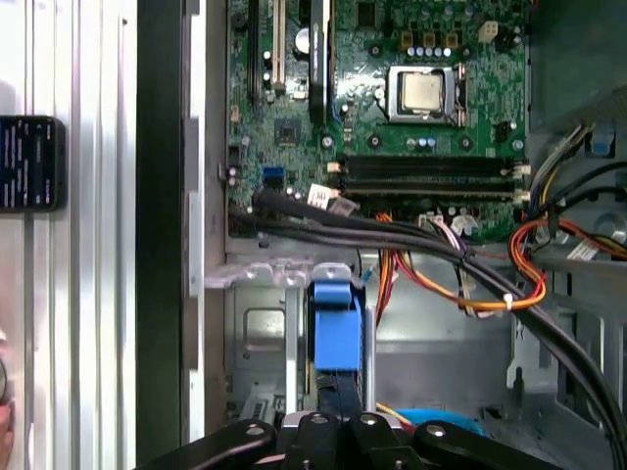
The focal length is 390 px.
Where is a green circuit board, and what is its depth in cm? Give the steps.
Location: (370, 34)
Opposite edges: (228, 104), (524, 104)
Apparent size = 524 - 228 = 296 px
Actual size ≈ 24.4 cm
Distance = focal length · actual size / apparent size = 390 · 24.4 / 296 = 32.1 cm
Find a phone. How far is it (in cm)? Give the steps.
Location: (31, 139)
Opposite edges: (32, 116), (32, 211)
Apparent size = 211 - 116 = 95 px
Actual size ≈ 7.8 cm
Distance = focal length · actual size / apparent size = 390 · 7.8 / 95 = 32.0 cm
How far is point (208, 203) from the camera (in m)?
0.272
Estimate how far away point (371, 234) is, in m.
0.246
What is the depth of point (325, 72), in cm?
24.6
